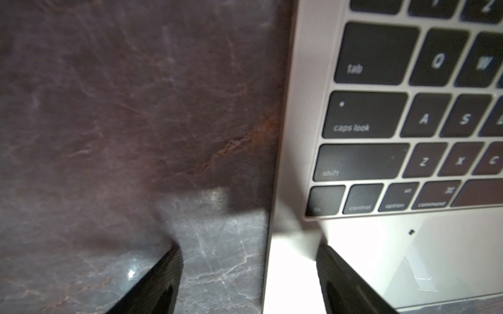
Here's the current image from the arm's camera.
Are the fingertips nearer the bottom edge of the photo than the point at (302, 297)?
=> No.
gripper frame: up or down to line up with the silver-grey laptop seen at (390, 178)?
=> In gripper coordinates, the vertical direction toward the silver-grey laptop seen at (390, 178) is up.
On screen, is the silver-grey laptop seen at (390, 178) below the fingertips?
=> No.
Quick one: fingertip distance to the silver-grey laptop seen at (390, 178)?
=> The silver-grey laptop seen at (390, 178) is 8 centimetres away.
